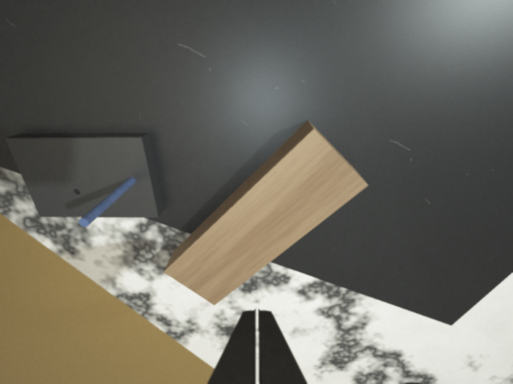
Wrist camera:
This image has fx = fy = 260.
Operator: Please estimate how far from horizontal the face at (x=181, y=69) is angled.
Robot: 0°
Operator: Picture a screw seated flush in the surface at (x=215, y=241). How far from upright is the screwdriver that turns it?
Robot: 0°
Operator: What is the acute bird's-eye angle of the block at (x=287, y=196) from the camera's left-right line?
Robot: 47°
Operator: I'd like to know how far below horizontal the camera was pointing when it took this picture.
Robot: 64°
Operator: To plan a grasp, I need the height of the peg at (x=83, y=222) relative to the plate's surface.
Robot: 6 cm
